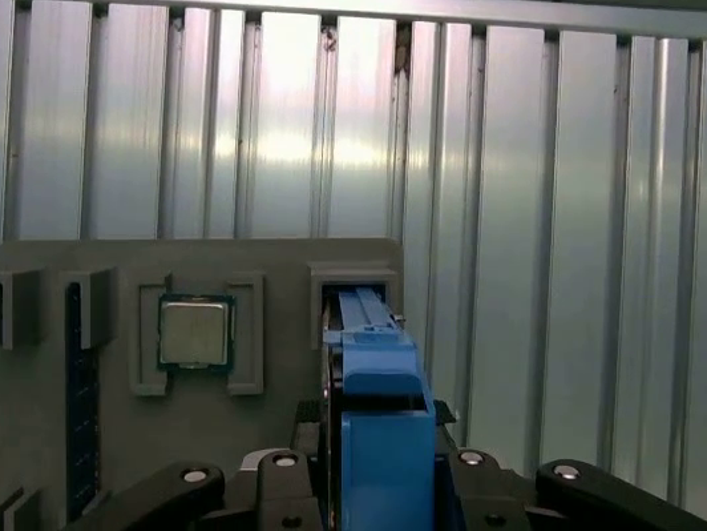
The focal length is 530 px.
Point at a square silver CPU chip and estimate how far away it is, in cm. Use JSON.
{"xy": [194, 334], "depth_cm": 25.4}
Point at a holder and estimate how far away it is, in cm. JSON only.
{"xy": [23, 309], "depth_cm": 25.4}
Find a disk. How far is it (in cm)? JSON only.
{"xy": [382, 419], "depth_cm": 11.5}
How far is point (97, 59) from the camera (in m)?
0.276
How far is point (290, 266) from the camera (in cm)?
26.7
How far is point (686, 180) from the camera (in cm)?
28.8
